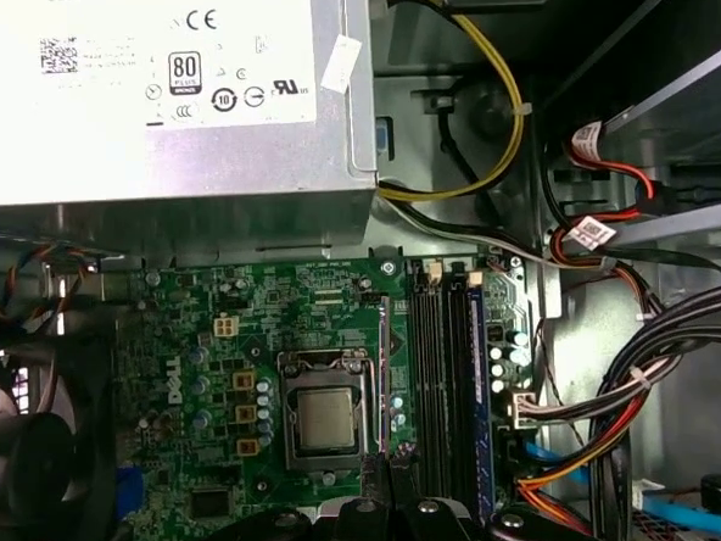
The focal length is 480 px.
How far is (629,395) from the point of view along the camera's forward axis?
0.22 meters

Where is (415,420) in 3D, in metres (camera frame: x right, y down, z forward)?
(0.031, 0.084, 0.269)

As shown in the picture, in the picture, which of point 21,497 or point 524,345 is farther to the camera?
point 524,345

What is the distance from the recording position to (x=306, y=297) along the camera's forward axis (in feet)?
0.89

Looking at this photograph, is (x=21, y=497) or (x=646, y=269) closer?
(x=21, y=497)

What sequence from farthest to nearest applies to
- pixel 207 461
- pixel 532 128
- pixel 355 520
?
pixel 532 128, pixel 207 461, pixel 355 520

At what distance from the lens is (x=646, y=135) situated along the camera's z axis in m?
0.22

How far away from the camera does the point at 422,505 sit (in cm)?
10.6

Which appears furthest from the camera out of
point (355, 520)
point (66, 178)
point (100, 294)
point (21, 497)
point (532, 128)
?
point (532, 128)

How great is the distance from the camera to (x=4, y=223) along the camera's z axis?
0.506ft

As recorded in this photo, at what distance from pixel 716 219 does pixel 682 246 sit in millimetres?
86

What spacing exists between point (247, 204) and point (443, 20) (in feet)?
0.48

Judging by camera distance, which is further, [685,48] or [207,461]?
[207,461]

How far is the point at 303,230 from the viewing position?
0.21 meters

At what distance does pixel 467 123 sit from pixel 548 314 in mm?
122

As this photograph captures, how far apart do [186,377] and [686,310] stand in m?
0.25

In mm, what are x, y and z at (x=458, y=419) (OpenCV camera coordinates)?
(54, 83, 266)

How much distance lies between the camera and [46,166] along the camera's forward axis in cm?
13.0

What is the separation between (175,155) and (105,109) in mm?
23

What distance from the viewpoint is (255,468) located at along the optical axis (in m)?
0.27

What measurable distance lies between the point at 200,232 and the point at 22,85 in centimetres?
8.1

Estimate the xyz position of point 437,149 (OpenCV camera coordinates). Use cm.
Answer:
(4.6, -7.2, 28.8)

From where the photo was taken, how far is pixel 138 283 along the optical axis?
269 mm
